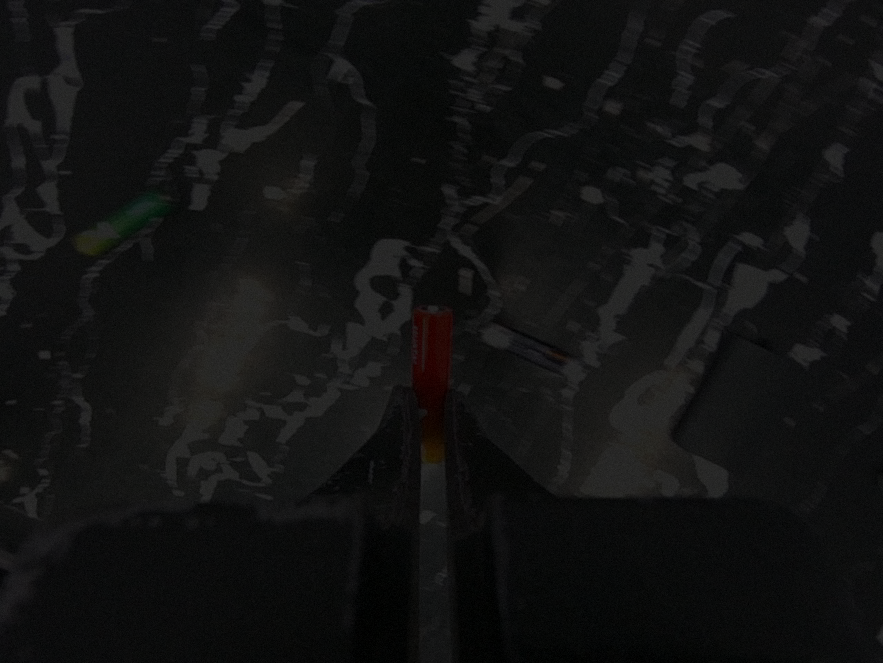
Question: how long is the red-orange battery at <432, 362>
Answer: 42 mm

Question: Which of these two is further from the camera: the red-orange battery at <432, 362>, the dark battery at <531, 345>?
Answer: the dark battery

